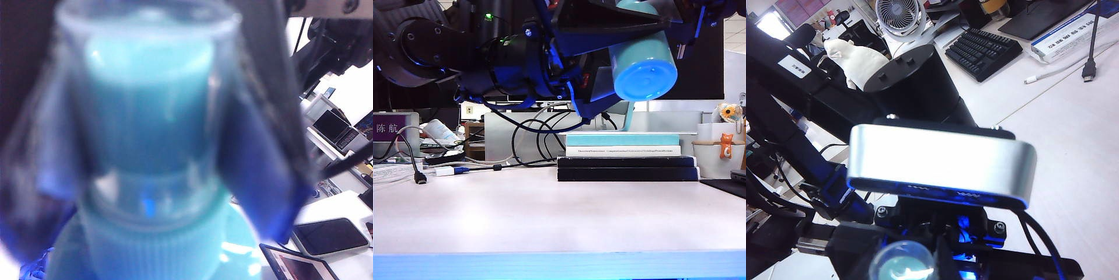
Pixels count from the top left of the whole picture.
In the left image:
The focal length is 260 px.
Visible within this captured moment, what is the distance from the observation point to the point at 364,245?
2.020ft

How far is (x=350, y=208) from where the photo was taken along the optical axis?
719 millimetres

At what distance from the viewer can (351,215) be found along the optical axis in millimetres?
692

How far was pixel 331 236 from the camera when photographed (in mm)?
594

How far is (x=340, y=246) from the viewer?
1.901 ft

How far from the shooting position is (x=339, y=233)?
0.62 meters

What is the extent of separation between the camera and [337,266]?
0.53m
